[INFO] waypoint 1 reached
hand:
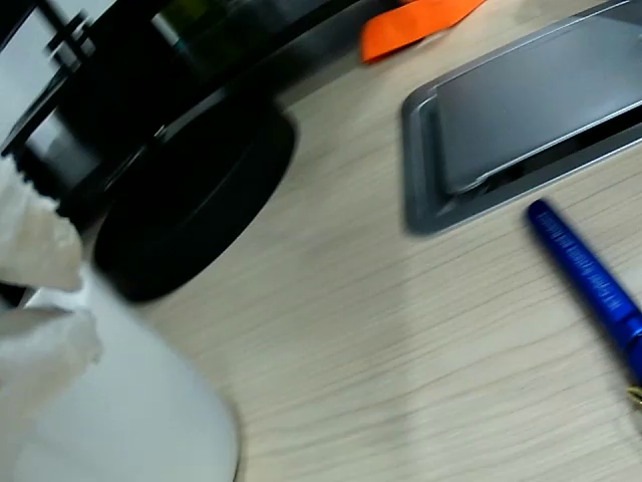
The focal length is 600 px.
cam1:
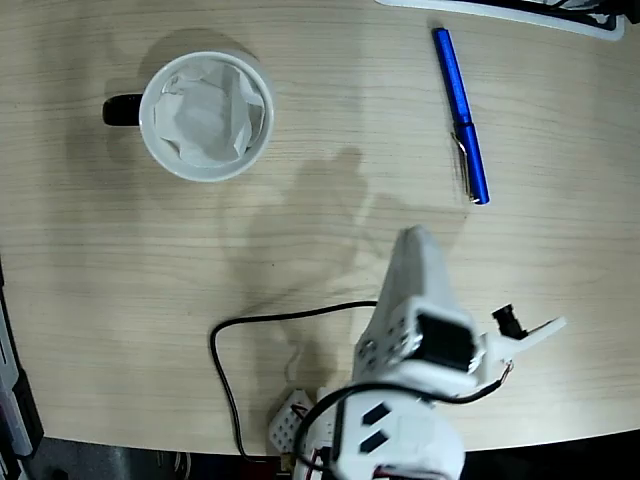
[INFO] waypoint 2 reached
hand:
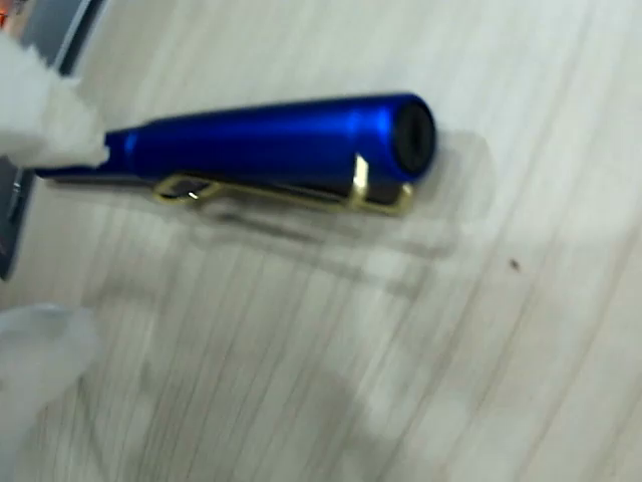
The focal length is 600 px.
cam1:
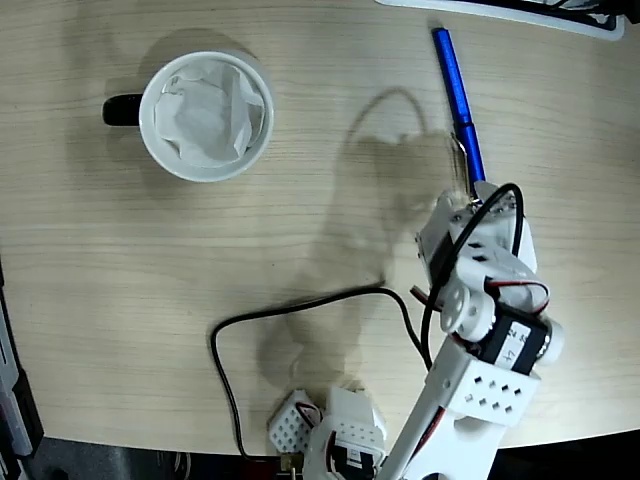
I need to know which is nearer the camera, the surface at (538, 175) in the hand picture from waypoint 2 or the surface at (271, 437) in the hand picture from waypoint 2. The surface at (538, 175) in the hand picture from waypoint 2.
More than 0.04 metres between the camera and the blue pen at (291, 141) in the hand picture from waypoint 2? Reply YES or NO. YES.
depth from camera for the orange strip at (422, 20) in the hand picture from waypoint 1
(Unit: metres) About 0.345 metres.
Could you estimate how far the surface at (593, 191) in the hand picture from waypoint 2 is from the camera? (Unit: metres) About 0.064 metres.
